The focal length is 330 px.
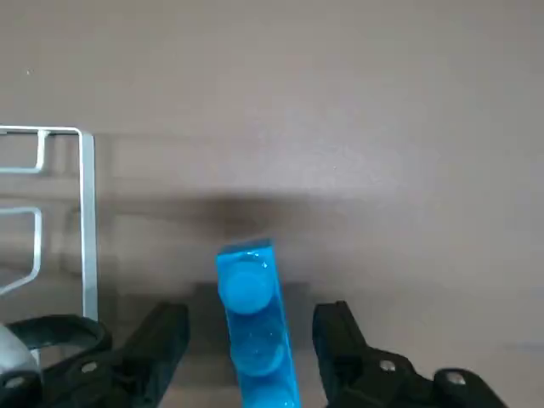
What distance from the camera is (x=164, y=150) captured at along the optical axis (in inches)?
8.23

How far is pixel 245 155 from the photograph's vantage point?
210 mm

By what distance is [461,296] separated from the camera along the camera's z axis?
215 mm

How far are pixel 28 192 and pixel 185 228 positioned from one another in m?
0.103

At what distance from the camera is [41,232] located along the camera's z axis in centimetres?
21.0

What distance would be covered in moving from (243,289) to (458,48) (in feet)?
0.657

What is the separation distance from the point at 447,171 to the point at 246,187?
131 mm

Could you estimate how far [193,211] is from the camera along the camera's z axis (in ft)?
0.692

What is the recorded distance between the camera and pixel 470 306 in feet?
0.705

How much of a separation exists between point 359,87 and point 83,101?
175 mm

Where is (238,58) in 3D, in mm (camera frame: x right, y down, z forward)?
(-23, -95, 207)

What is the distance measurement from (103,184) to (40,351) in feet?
0.379

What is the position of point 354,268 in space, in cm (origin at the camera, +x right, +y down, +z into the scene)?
(5.2, 3.9, 21.3)

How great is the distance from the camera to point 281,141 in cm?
21.0

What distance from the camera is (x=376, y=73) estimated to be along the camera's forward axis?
209 mm

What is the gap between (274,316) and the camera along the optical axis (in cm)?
16.9

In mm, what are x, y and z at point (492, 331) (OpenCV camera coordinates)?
(144, 82, 216)

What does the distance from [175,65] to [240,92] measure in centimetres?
4.5
